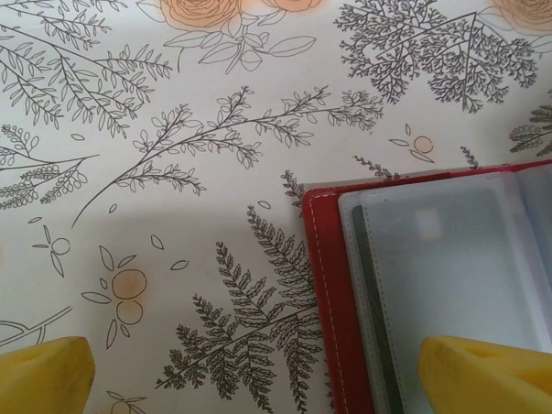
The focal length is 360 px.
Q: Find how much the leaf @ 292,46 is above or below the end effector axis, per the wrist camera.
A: Up by 2.9 inches
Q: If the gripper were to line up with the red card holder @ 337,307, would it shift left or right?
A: Right
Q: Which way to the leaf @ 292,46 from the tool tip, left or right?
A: Right
